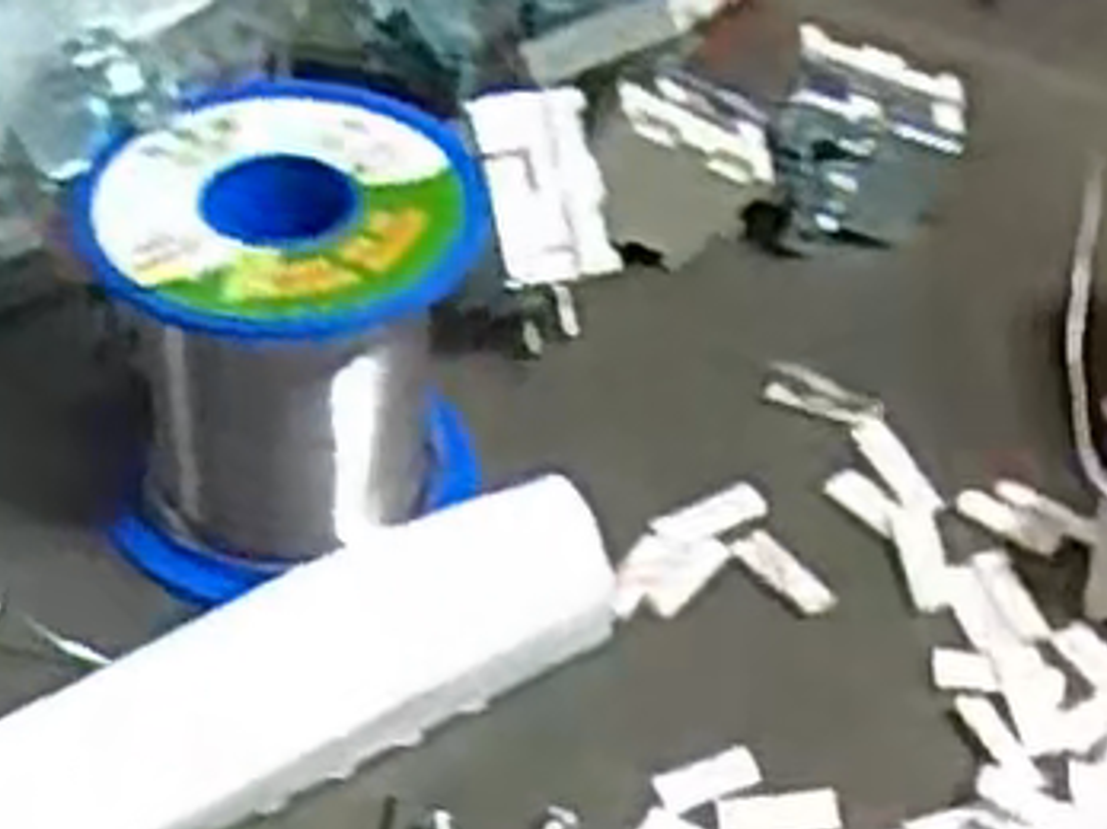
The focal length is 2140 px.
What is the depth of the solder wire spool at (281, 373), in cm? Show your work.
Endpoints: (267, 78), (267, 581)
Actual span ≈ 8.6 cm
Apparent span = 581 - 78 = 503 px
Depth = focal length * actual span / apparent span = 2140 * 8.6 / 503 = 36.6 cm
